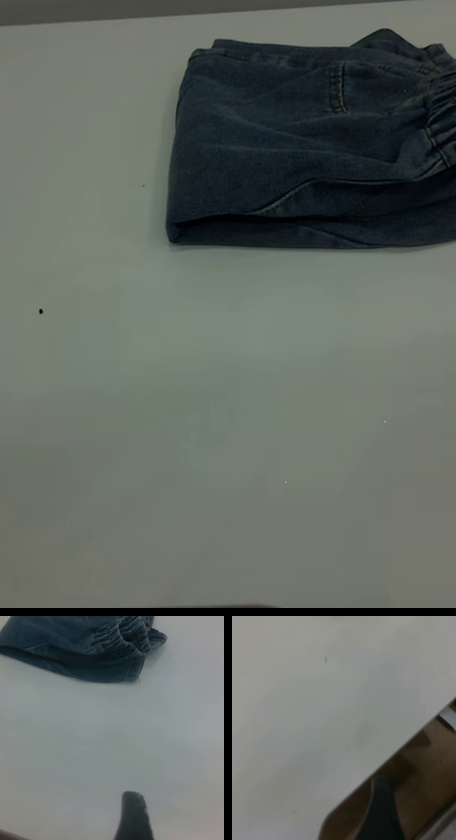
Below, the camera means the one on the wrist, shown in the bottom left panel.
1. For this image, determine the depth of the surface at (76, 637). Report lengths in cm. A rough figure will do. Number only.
51
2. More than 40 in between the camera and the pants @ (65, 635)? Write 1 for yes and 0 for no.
0
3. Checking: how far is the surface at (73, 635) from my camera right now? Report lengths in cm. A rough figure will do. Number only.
51
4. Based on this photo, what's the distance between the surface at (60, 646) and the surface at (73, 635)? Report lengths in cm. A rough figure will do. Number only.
3
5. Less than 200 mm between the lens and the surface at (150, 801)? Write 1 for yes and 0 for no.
0
